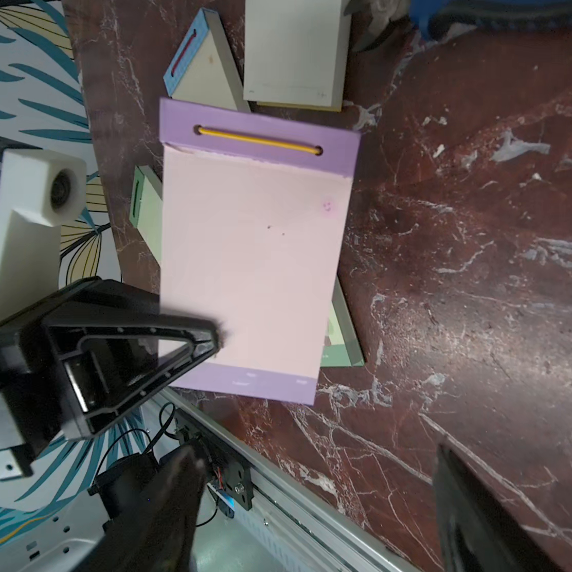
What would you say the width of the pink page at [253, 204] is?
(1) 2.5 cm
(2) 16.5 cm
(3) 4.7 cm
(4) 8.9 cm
4
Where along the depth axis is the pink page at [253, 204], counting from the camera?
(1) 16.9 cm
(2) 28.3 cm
1
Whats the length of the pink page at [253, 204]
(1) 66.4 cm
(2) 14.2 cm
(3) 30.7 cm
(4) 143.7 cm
2
